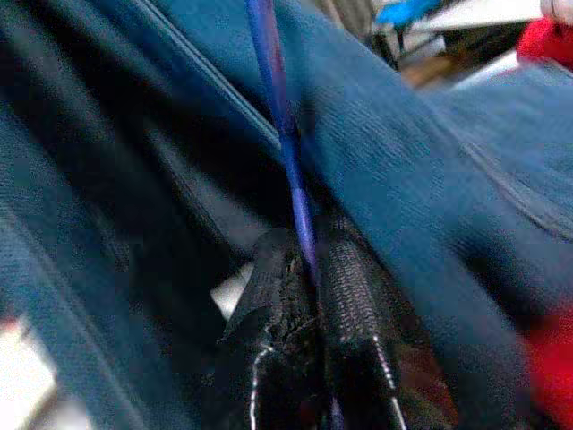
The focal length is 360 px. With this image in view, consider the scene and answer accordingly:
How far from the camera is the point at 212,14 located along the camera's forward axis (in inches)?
3.72

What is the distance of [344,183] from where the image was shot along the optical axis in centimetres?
8.8

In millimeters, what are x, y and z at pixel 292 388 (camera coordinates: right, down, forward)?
(1, 28, 58)

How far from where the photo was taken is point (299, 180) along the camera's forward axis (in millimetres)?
84

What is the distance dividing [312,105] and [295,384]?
0.06 metres

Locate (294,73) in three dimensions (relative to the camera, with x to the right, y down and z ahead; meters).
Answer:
(0.002, -0.035, 0.091)

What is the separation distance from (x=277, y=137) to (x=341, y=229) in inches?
1.14

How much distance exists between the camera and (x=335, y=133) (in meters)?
0.09

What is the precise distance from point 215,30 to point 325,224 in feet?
0.19

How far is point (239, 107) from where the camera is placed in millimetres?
97

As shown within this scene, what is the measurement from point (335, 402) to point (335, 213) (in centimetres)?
4.2

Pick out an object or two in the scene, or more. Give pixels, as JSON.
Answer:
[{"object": "thin blue hanger bar", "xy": [282, 116]}]

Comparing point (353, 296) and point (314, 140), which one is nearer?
point (353, 296)

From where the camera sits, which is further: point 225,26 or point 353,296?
point 225,26

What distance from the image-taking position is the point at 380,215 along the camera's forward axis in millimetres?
85

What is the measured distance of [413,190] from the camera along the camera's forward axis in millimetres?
84

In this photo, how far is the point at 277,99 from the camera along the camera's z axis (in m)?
0.08
